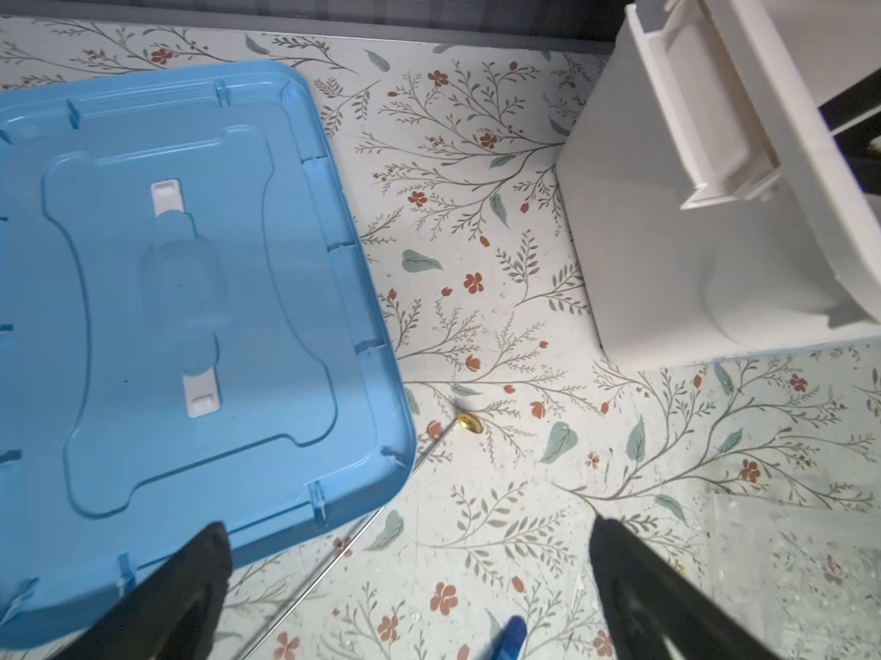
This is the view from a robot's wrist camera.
Question: If the thin rod located at column 318, row 576 is nudged a bit to the left in the camera view, does the horizontal gap between it and the blue lid located at column 156, row 319 shrink?
A) yes
B) no
Answer: A

Question: If a robot mixed up left and right and fetched what it thought was the left one of the blue lid located at column 156, row 319 and the thin rod located at column 318, row 576 in this image, which would it bring, the thin rod located at column 318, row 576 or the blue lid located at column 156, row 319?
A) the thin rod
B) the blue lid
Answer: A

Question: In a NumPy image array indexed as img[row, col] with row 0 at the top, is the row index of the blue lid located at column 156, row 319 larger than that of the thin rod located at column 318, row 576?
A) yes
B) no
Answer: B

